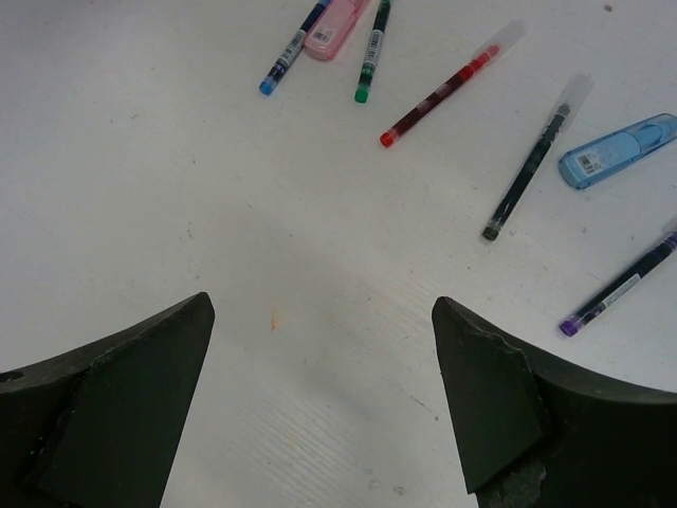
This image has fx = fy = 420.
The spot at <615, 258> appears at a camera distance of 268 mm.
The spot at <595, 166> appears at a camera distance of 271 mm.
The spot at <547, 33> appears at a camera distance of 310 mm.
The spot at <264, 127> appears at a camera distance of 314 mm.
